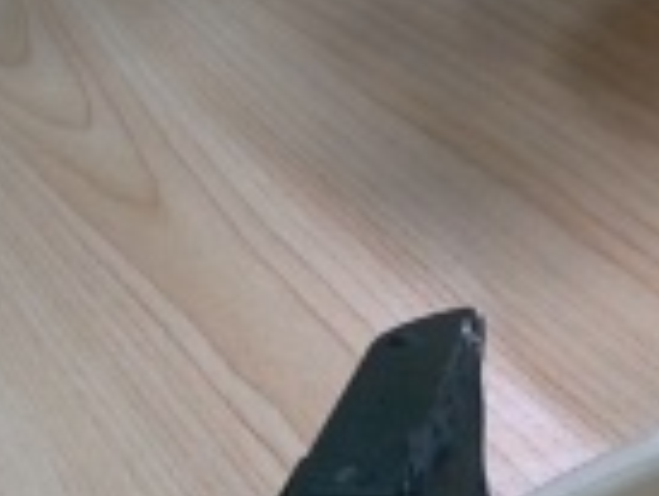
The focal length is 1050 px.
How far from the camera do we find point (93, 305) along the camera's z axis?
23.3 cm

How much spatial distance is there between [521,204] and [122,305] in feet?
0.28

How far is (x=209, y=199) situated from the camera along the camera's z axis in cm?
24.6

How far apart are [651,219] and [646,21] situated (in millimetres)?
66

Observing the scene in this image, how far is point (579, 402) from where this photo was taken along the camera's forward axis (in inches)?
7.05

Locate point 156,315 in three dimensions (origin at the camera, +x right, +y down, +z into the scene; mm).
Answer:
(-33, 14, 226)

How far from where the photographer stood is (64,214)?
0.846 ft

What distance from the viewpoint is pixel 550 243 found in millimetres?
207

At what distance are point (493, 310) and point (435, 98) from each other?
2.68 inches

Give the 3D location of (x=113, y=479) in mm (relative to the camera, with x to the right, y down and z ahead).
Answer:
(-37, 42, 200)

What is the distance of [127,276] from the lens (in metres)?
0.24

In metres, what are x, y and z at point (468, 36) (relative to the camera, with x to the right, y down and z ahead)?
(0.035, -0.052, 0.262)

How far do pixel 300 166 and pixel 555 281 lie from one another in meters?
0.07

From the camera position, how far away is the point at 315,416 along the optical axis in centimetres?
19.5

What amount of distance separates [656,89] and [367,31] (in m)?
0.08

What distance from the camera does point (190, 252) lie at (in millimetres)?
236

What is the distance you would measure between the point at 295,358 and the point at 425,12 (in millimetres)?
110

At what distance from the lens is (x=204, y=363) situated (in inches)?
8.40
